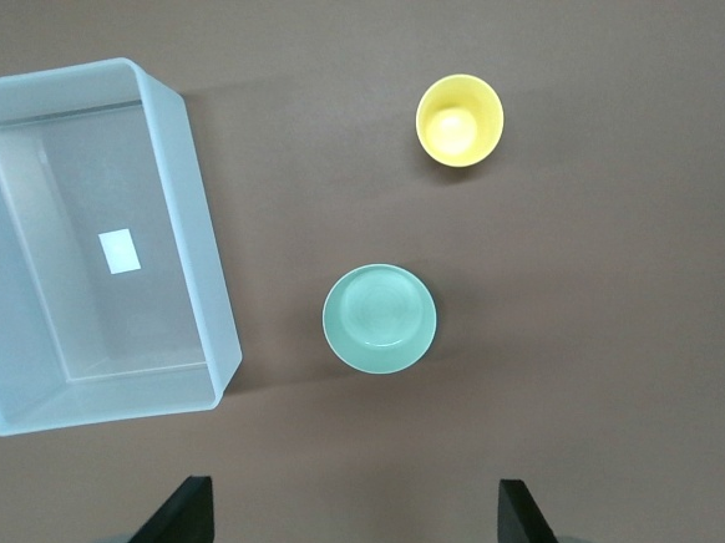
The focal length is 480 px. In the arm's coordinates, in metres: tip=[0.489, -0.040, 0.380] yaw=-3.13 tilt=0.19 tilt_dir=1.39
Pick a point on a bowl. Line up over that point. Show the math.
Bowl: at (380, 316)
Where the gripper would land: (391, 267)
Gap right in the image ≈ -0.014 m
Gap up in the image ≈ -0.058 m
Image right, in the arm's axes = (cos(yaw), sin(yaw)) = (cos(-3.13), sin(-3.13)) = (-1.000, -0.012)
Image up, in the arm's axes = (-sin(yaw), cos(yaw)) = (0.012, -1.000)
Move = gap right × image right + gap up × image up = -0.014 × (-1.000, -0.012) + (-0.058) × (0.012, -1.000) = (0.013, 0.058) m
Target = tip + move = (0.489, -0.040) + (0.013, 0.058) = (0.502, 0.018) m
Length of the move = √(0.013² + 0.058²) = 0.059 m
Lined up already (within 0.02 m)? 0.059 ≥ 0.02, so no
